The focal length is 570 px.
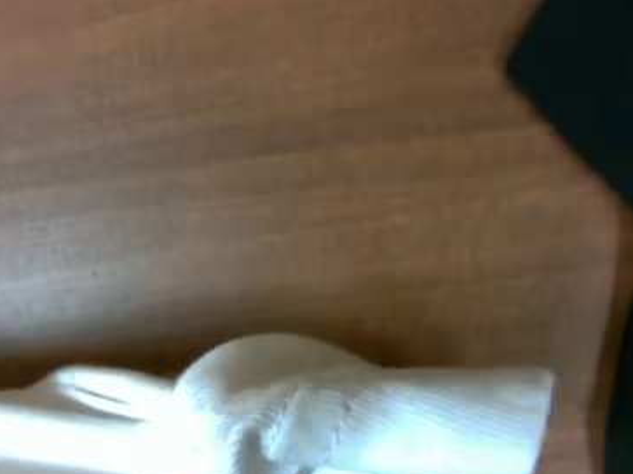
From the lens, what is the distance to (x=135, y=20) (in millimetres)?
224

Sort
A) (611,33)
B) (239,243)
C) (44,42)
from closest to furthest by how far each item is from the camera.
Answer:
1. (611,33)
2. (239,243)
3. (44,42)

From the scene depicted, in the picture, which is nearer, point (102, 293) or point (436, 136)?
point (436, 136)

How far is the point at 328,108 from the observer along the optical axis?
0.206 metres

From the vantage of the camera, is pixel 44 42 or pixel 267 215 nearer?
pixel 267 215

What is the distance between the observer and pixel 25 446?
0.672ft

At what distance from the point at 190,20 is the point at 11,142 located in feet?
0.302

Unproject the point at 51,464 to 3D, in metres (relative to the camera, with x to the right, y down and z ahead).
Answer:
(-0.100, 0.086, 0.206)

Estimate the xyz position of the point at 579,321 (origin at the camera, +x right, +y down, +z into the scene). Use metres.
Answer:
(0.085, 0.028, 0.185)

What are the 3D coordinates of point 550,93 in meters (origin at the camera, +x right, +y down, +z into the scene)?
(0.076, -0.047, 0.188)

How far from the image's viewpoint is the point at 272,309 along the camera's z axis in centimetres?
20.6

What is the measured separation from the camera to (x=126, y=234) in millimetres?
220

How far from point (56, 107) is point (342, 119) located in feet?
0.392

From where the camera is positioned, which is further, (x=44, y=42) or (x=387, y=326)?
(x=44, y=42)

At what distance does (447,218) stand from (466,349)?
0.045 meters

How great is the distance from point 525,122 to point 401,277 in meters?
0.066

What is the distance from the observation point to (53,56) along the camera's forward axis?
0.231 metres

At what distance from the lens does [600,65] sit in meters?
0.181

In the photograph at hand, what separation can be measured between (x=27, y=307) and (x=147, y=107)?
9.6cm

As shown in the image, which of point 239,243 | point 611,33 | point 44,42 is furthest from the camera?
point 44,42

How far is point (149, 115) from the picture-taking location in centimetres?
22.1

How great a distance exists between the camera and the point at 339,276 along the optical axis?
0.202 m

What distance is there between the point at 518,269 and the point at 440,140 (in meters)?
0.051
